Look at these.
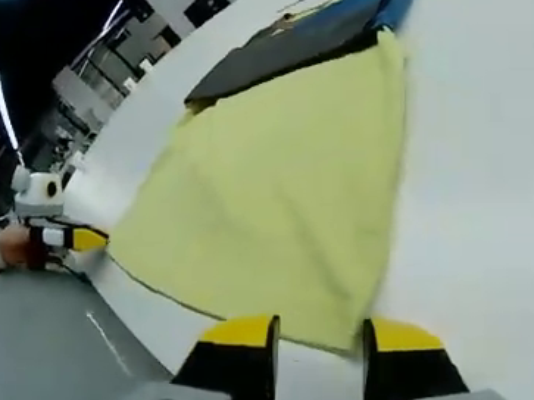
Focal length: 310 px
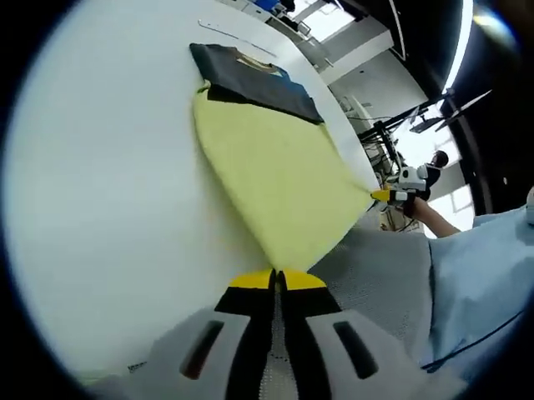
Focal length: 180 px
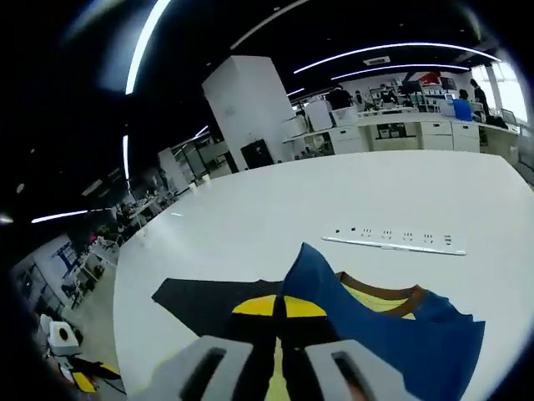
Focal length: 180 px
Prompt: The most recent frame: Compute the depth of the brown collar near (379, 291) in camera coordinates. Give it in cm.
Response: About 19.3 cm.

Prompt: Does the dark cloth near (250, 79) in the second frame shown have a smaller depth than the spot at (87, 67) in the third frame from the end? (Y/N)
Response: Y.

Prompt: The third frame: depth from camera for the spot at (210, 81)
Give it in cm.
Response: About 230.0 cm.

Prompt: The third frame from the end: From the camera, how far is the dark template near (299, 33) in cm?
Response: About 33.7 cm.

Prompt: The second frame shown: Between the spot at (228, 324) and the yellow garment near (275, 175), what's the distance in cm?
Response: About 17.1 cm.

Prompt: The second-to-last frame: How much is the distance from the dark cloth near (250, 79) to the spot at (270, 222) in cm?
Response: About 26.5 cm.

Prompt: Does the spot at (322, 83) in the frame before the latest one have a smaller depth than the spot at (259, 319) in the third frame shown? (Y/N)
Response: N.

